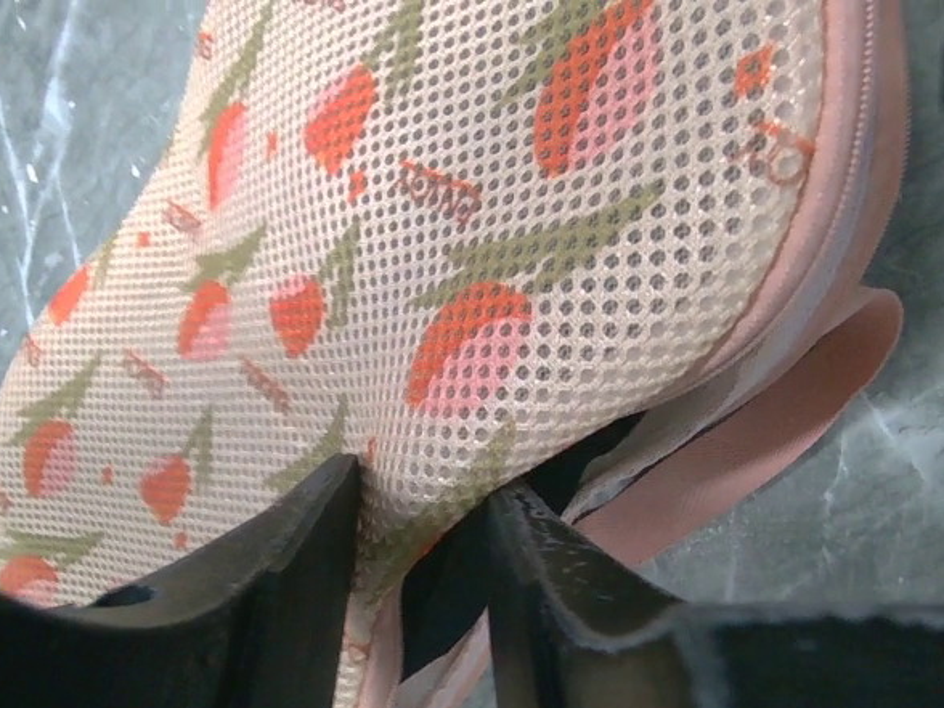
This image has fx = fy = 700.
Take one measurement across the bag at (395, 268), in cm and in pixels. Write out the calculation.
Real size ≈ 19.2 cm
Edges: (167, 148), (779, 471)
Size in pixels = √((779 − 167)² + (471 − 148)²) = 692 px
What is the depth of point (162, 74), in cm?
23.3
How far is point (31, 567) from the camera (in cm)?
21.9
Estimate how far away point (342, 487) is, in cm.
12.2
